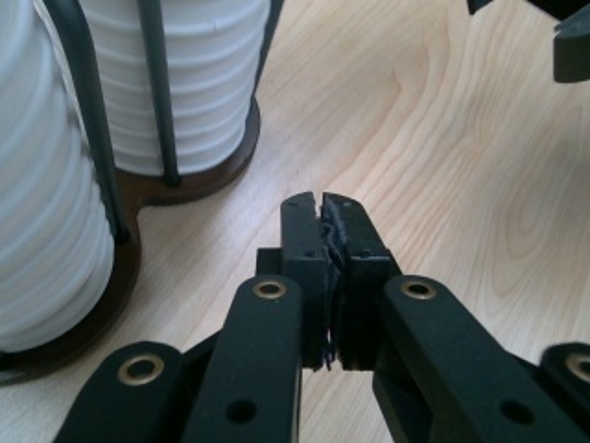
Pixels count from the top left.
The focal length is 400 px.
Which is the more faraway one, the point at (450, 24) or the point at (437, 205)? The point at (450, 24)
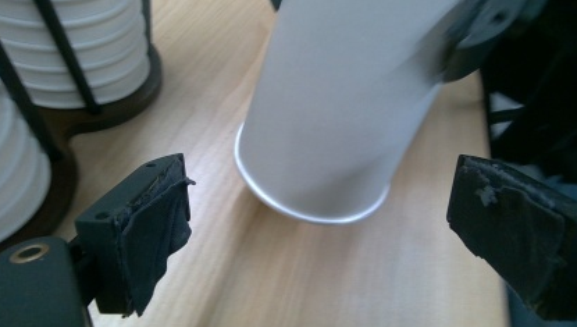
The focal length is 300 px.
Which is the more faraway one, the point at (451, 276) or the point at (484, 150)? The point at (484, 150)
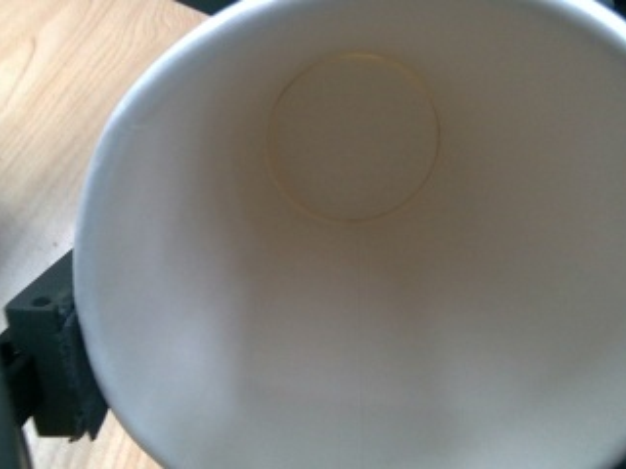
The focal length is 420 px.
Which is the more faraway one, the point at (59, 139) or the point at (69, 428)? The point at (59, 139)
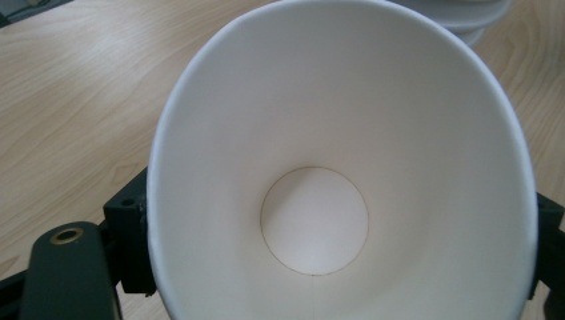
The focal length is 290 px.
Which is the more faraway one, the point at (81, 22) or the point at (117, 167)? The point at (81, 22)
